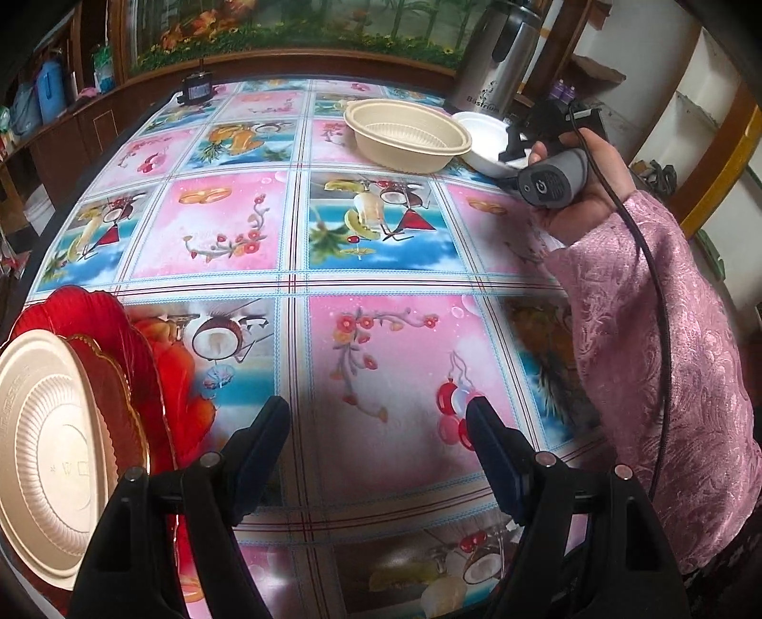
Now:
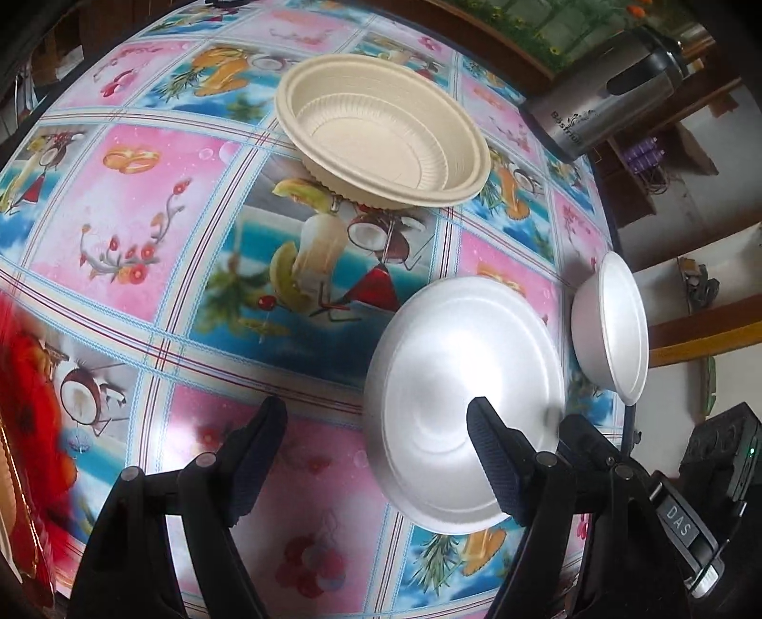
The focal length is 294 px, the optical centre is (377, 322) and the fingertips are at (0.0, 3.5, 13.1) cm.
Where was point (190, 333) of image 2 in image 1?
[309, 266]
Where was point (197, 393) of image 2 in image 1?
[328, 297]
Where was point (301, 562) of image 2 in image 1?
[453, 410]
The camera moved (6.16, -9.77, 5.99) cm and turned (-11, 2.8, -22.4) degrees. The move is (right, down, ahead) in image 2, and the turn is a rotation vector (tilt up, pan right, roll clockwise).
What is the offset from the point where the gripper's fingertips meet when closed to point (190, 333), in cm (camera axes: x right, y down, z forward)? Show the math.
Same point in image 1: (309, 266)
Lens distortion: large, but it mostly cancels out here
Without the rotation = (309, 266) rotated by (11, -2.8, 22.4) degrees = (329, 178)
Shift in y = 178 - 333 = -155 px
Pixels from centre = 178 - 322 = -144 px
Depth = (focal length * move down - pixels from centre * move ahead) / shift = (294 * (-9.77) - (-144) * 5.99) / (-155) = (-2872.38 - (-862.56)) / (-155) = -2009.82 / (-155) = 13.0 cm
Right of the camera ≈ -9.7 cm
Down from the camera ≈ 0.5 cm
From the fingertips = (right, down, depth) - fingertips = (-9.7, 0.5, 13.0) - (0.0, 3.5, 13.1) = (-9.7, -3.0, -0.1) cm
Between the fingers? no
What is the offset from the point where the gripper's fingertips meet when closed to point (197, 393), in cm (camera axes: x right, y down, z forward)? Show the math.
Same point in image 1: (328, 297)
Lens distortion: too large to triangulate
Estimated depth ≈ 11.9 cm
Right of the camera ≈ -8.7 cm
Down from the camera ≈ 3.4 cm
From the fingertips = (right, down, depth) - fingertips = (-8.7, 3.4, 11.9) - (0.0, 3.5, 13.1) = (-8.7, -0.1, -1.2) cm
Between the fingers? no
